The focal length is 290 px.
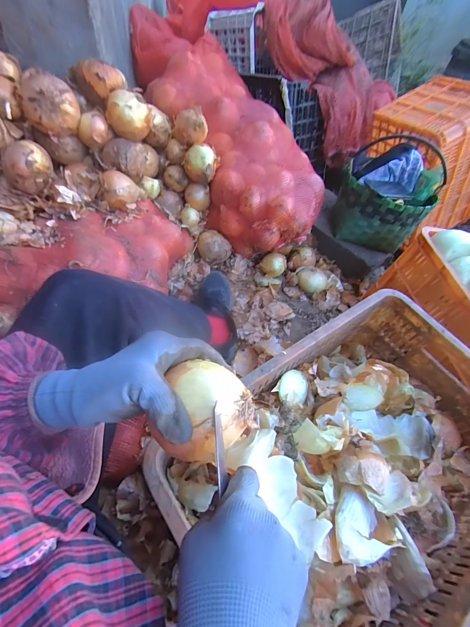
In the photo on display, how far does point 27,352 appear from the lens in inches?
11.34

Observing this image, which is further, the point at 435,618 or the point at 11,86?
the point at 11,86

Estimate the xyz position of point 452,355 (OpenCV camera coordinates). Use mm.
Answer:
(378, 74, 509)

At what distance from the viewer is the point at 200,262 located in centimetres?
84.5

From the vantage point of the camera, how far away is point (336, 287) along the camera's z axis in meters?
0.928

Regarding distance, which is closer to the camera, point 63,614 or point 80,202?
point 63,614

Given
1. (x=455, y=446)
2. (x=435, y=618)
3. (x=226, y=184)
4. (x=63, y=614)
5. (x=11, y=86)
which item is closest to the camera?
(x=63, y=614)

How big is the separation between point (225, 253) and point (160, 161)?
315mm

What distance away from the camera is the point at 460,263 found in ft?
2.109

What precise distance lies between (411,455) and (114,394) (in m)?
0.486

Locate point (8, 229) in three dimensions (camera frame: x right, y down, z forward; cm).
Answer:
(-45.6, -17.0, 58.9)

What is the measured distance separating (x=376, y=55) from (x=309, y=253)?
1.109 metres

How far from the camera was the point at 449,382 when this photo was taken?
535 mm

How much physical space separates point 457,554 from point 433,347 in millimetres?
303

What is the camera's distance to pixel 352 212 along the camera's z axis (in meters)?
0.864

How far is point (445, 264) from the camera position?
649 mm

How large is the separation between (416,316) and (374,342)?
0.416 feet

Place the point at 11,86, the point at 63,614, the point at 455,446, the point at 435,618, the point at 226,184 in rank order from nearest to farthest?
the point at 63,614, the point at 435,618, the point at 455,446, the point at 11,86, the point at 226,184

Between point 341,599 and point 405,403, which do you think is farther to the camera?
point 405,403

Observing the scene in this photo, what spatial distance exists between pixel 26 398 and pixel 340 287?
87.3 centimetres

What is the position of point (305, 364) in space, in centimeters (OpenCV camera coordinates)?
(12.5, 9.1, 52.1)

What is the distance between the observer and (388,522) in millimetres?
385

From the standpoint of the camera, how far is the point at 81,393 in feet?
0.808
